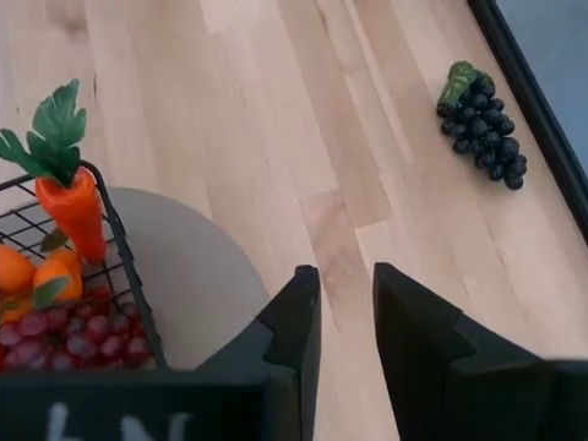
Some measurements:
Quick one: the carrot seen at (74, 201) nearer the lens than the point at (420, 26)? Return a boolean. true
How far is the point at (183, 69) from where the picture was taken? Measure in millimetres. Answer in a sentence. The camera sees the point at (183, 69) at a depth of 480mm.
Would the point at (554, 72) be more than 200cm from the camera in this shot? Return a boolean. false
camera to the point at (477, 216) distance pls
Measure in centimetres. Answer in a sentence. The point at (477, 216) appears at a camera distance of 43.0cm.
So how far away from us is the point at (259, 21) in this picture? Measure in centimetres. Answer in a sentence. Measured from the camera, the point at (259, 21) is 50.3cm away.
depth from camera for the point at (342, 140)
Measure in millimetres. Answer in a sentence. Seen from the camera, the point at (342, 140) lies at a depth of 456mm.
